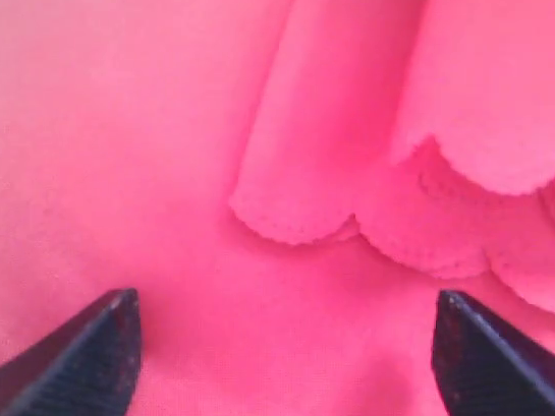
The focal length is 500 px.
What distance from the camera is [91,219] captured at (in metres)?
0.122

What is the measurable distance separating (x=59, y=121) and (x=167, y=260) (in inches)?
1.65

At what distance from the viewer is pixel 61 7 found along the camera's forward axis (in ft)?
0.385

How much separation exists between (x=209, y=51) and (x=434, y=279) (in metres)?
0.083

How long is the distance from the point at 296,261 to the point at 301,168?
0.080ft

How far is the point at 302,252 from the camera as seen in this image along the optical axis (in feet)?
0.426

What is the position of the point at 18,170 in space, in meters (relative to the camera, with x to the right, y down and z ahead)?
(-0.060, -0.009, 0.118)

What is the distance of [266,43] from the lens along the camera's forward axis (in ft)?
0.413

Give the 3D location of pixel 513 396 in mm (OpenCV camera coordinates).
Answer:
(39, 31, 84)

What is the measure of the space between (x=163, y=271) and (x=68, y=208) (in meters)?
0.027

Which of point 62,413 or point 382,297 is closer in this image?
point 62,413

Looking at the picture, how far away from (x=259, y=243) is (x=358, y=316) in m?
0.033

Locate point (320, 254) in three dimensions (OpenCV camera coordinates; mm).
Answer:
(11, 12, 131)

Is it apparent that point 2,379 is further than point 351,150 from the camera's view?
No

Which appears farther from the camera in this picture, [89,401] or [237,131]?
[237,131]

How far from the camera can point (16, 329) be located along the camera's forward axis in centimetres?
11.9

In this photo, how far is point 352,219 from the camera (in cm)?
13.0

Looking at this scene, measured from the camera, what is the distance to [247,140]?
12.7 centimetres

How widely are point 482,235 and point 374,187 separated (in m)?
0.032

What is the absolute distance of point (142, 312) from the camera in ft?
0.407

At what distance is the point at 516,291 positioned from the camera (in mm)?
135
